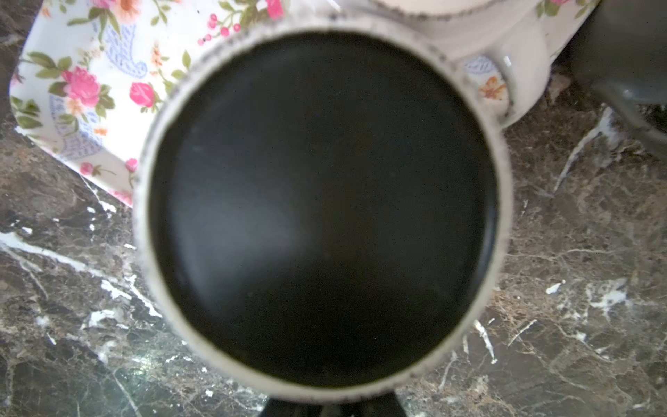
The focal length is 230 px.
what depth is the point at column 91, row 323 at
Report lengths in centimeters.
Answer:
Approximately 15.8 centimeters
